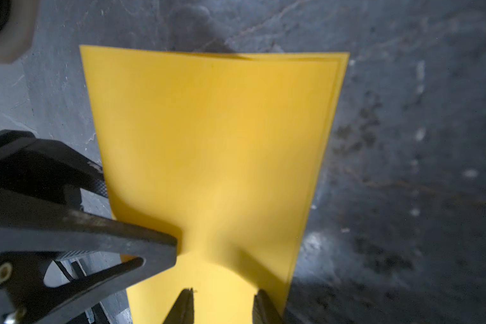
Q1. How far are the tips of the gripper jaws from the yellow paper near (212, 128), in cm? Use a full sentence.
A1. The gap between the jaw tips and the yellow paper is about 6.9 centimeters.

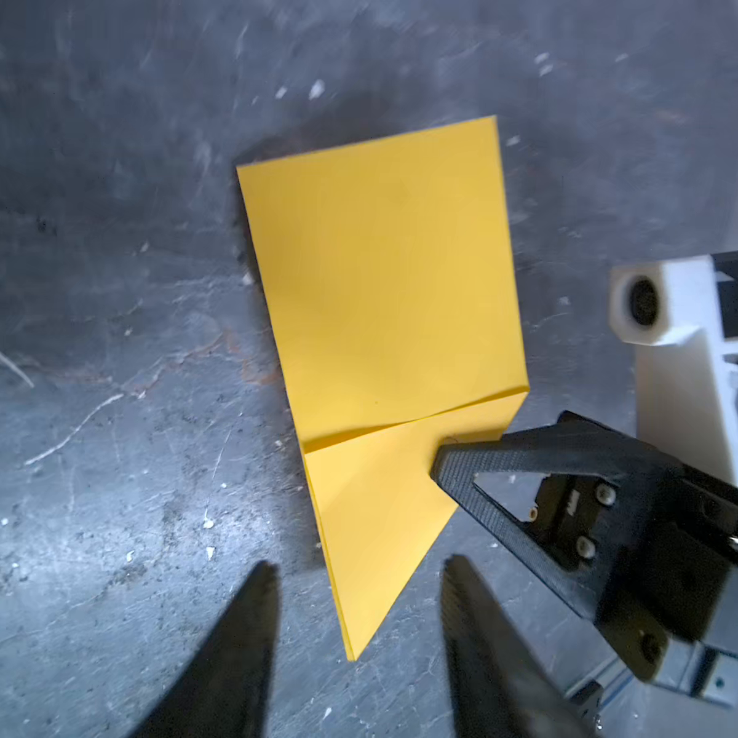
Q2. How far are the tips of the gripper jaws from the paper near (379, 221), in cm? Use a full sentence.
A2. The gap between the jaw tips and the paper is about 11.5 centimeters.

